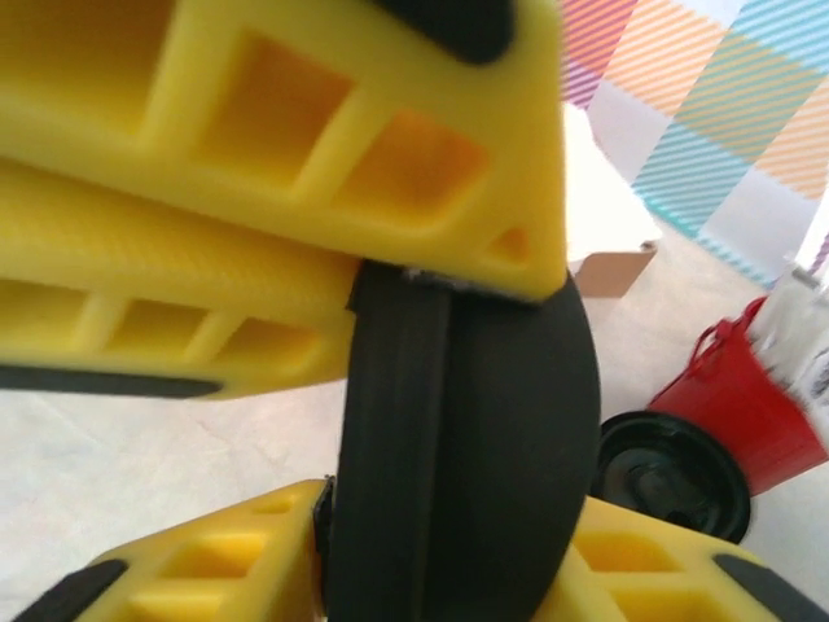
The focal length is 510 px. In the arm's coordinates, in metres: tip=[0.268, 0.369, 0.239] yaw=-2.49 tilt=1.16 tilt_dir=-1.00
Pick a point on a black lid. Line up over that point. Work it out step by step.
Black lid: pixel (479, 390)
Where the gripper would land: (416, 504)
Gap right in the image ≈ 0.001 m
Gap up in the image ≈ 0.000 m
Image right, in the arm's axes = (cos(yaw), sin(yaw)) = (cos(-2.49), sin(-2.49)) = (-0.795, -0.606)
Image up, in the arm's axes = (-sin(yaw), cos(yaw)) = (0.606, -0.795)
Move = gap right × image right + gap up × image up = 0.001 × (-0.795, -0.606) + 0.000 × (0.606, -0.795) = (-0.001, -0.001) m
New position = tip + move = (0.268, 0.369) + (-0.001, -0.001) = (0.267, 0.368) m
Distance to move = √((-0.001)² + (-0.001)²) = 0.001 m
Lined up to begin with (within 0.02 m)? 0.001 < 0.02, so yes
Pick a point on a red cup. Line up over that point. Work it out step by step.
Red cup: pixel (745, 395)
Where the gripper would land: (416, 504)
Gap right in the image ≈ 0.216 m
Gap up in the image ≈ 0.115 m
Image right, in the arm's axes = (cos(yaw), sin(yaw)) = (cos(-2.49), sin(-2.49)) = (-0.795, -0.606)
Image up, in the arm's axes = (-sin(yaw), cos(yaw)) = (0.606, -0.795)
Move = gap right × image right + gap up × image up = 0.216 × (-0.795, -0.606) + 0.115 × (0.606, -0.795) = (-0.102, -0.222) m
New position = tip + move = (0.268, 0.369) + (-0.102, -0.222) = (0.166, 0.147) m
Distance to move = √((-0.102)² + (-0.222)²) = 0.244 m
Lined up to begin with (within 0.02 m)? 0.244 ≥ 0.02, so no
